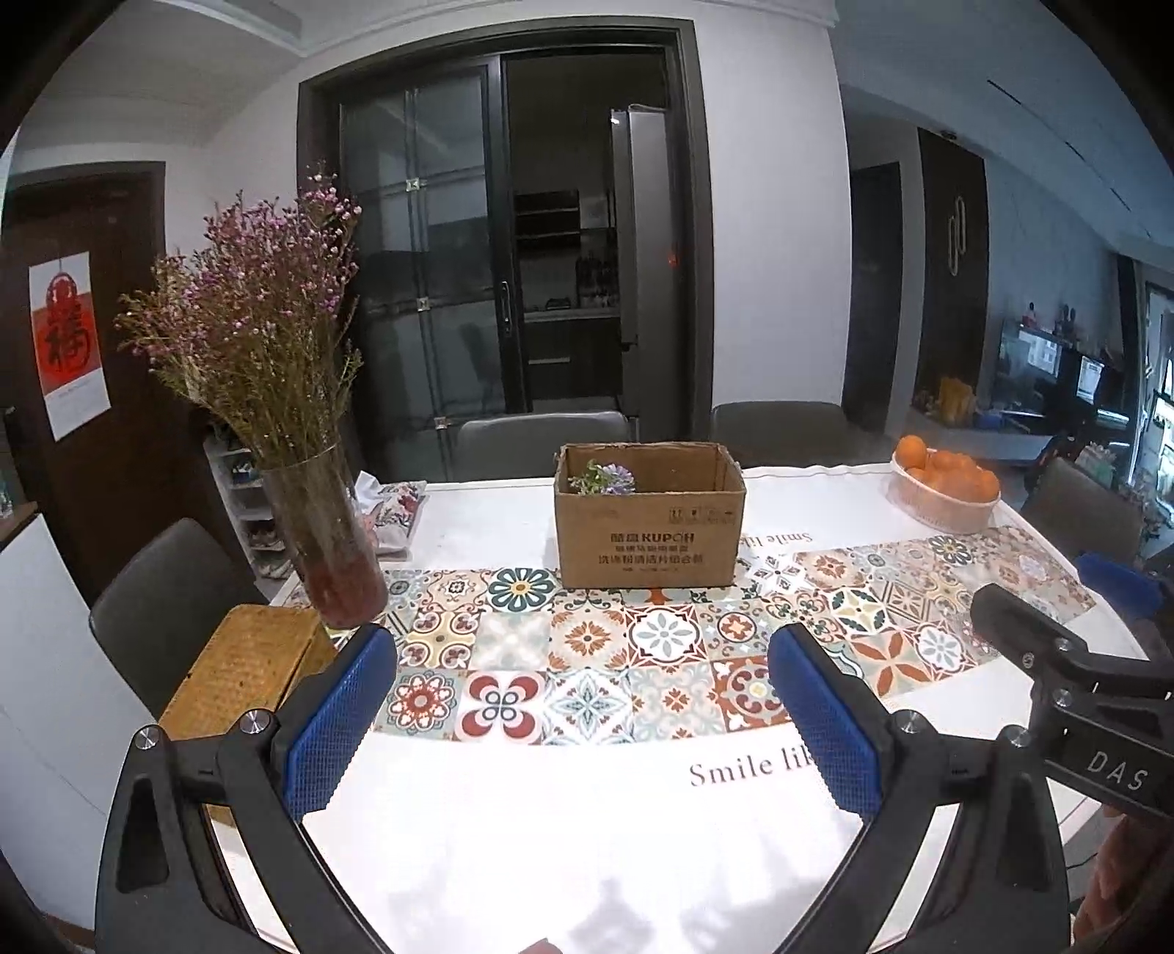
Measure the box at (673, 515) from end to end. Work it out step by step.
Real size ≈ 22.8 cm
Endpoints: (555, 515), (742, 515)
Apparent size = 742 - 555 = 187 px
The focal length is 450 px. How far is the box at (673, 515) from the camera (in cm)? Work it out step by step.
Depth = focal length · real size / apparent size = 450 · 22.8 / 187 = 54.9 cm
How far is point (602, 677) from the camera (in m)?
0.47
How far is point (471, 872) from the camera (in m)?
0.28
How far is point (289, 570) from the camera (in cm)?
176.9
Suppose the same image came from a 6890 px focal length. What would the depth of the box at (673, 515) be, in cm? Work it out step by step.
Depth = focal length · real size / apparent size = 6890 · 22.8 / 187 = 840.1 cm
